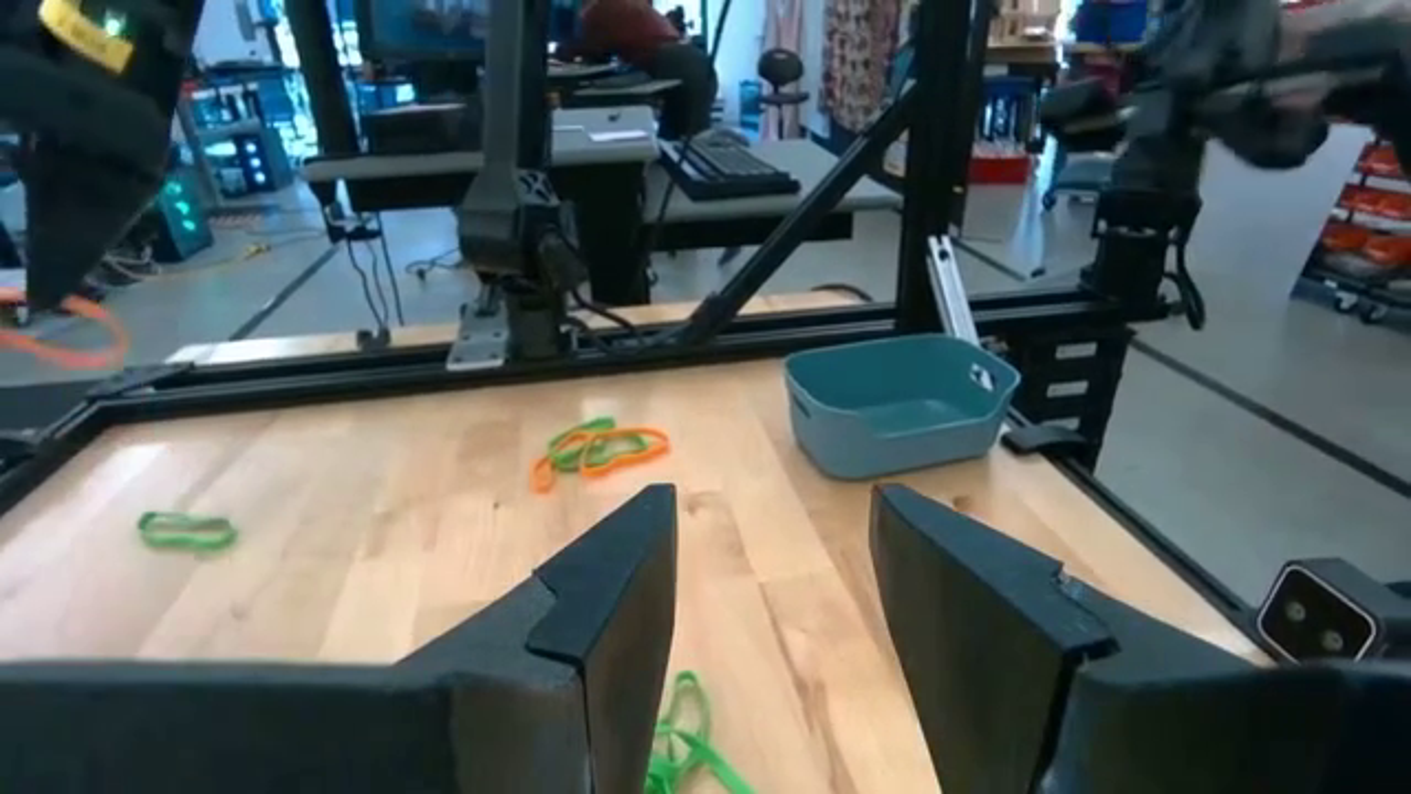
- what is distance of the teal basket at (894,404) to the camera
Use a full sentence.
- In camera coordinates, the teal basket at (894,404) has a depth of 57.4 centimeters.
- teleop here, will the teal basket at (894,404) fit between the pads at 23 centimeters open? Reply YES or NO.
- YES.
